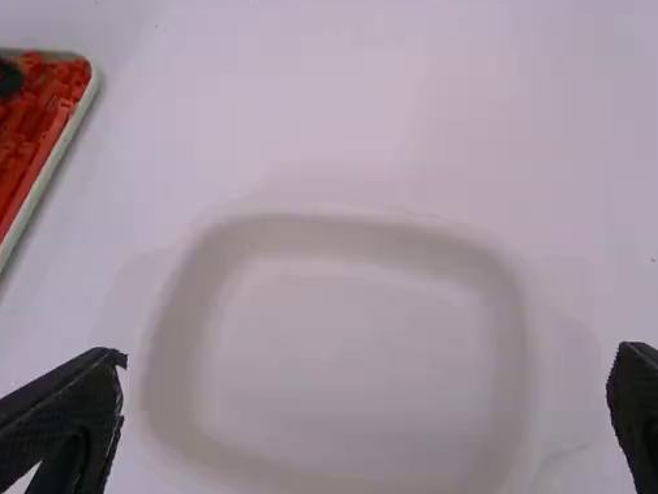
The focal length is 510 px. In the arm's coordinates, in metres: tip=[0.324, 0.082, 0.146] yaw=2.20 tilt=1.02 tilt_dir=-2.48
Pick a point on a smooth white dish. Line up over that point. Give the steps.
Smooth white dish: pixel (338, 224)
Where the gripper would land: (392, 457)
Offset right in the picture ≈ -0.025 m
Offset up in the picture ≈ 0.113 m
Picture right, in the arm's axes = (cos(yaw), sin(yaw)) = (cos(2.20), sin(2.20)) = (-0.589, 0.808)
Picture up, in the arm's axes = (-sin(yaw), cos(yaw)) = (-0.808, -0.589)
Move = offset right × picture right + offset up × picture up = -0.025 × (-0.589, 0.808) + 0.113 × (-0.808, -0.589) = (-0.077, -0.087) m
New position = tip + move = (0.324, 0.082) + (-0.077, -0.087) = (0.247, -0.005) m
Distance to move = √((-0.077)² + (-0.087)²) = 0.116 m
Already lined up (within 0.02 m)? 0.116 ≥ 0.02, so no
